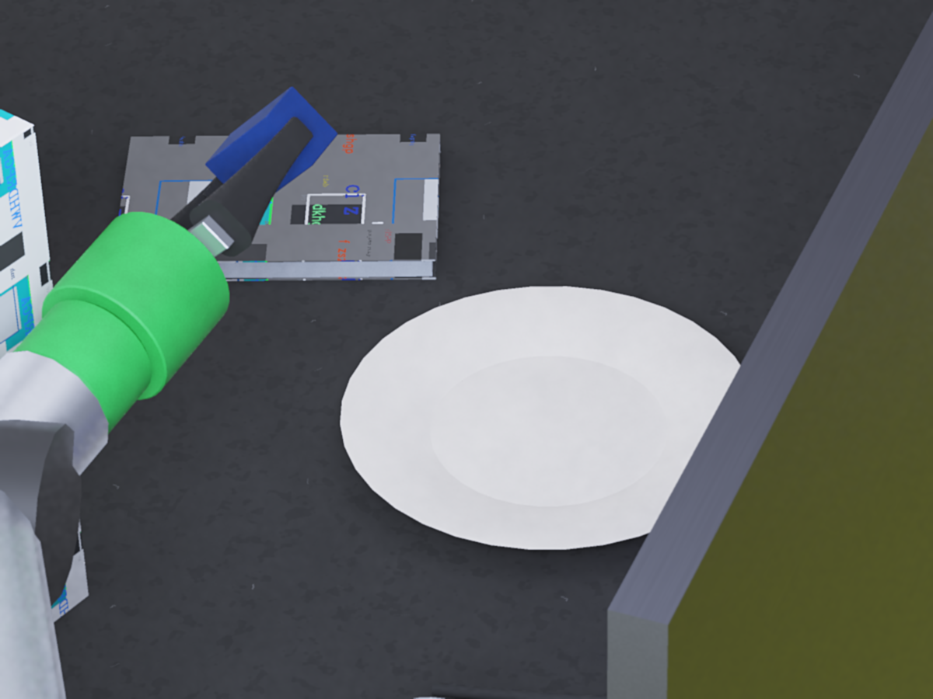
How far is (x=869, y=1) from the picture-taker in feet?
7.33

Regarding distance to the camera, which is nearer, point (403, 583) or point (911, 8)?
point (403, 583)

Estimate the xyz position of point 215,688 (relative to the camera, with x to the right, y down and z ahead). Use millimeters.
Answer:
(-122, 165, 1761)

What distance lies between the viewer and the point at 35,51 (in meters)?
2.21

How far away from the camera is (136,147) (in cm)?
210.2

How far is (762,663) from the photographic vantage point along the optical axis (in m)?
1.27

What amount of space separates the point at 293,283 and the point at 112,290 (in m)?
0.40

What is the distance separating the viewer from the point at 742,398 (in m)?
1.21

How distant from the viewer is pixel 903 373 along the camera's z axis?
139.3 cm

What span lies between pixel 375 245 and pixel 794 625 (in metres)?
0.75

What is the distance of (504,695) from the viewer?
174.5 cm

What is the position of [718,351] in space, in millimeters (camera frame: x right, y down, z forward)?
(135, 1, 1937)

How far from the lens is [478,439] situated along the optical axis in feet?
6.24

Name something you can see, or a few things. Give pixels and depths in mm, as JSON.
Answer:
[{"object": "plate", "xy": [535, 415], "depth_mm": 1915}]

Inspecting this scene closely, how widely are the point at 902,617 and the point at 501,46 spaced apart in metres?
0.78

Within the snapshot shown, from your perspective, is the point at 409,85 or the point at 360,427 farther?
the point at 409,85

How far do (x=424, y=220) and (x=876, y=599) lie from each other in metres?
0.65

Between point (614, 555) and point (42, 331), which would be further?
point (614, 555)
